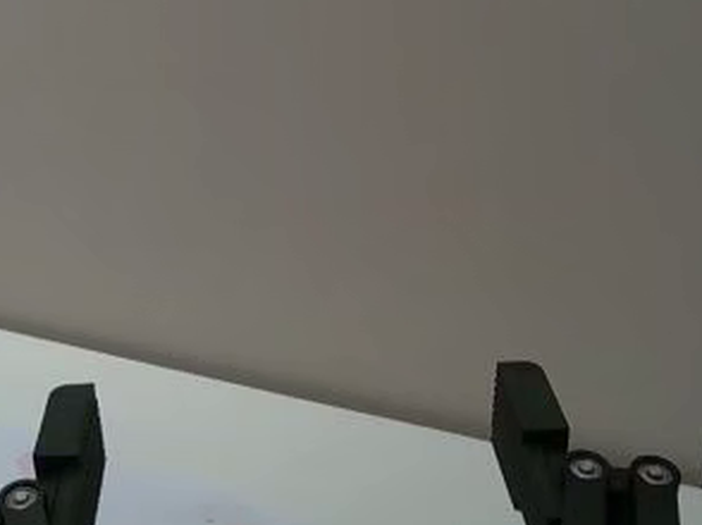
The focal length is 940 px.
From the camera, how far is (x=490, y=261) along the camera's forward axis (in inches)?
18.61

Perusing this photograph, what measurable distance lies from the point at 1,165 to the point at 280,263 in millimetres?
172

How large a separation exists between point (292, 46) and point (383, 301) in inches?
5.50

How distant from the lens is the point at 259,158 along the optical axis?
0.48 m

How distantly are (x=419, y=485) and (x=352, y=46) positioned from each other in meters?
0.21

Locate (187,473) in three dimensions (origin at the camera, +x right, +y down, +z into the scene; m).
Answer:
(-0.075, 0.095, 0.435)

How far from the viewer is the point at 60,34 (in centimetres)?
48.2

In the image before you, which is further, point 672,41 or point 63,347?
point 63,347

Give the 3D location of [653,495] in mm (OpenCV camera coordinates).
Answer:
(45, 34, 148)

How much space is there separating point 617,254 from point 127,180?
0.837 feet

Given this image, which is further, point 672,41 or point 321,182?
point 321,182

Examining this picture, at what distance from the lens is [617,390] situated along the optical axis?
0.48 m

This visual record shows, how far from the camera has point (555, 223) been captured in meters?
0.46

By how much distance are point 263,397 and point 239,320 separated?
0.05 m

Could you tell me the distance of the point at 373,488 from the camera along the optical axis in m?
0.44

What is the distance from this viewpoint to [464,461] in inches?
18.31

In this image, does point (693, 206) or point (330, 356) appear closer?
point (693, 206)

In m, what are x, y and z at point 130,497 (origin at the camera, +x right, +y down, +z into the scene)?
(-0.098, 0.103, 0.418)

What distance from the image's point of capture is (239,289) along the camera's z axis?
51.2 centimetres

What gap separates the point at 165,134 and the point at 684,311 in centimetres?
27.1

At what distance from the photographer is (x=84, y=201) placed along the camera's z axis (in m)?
0.52
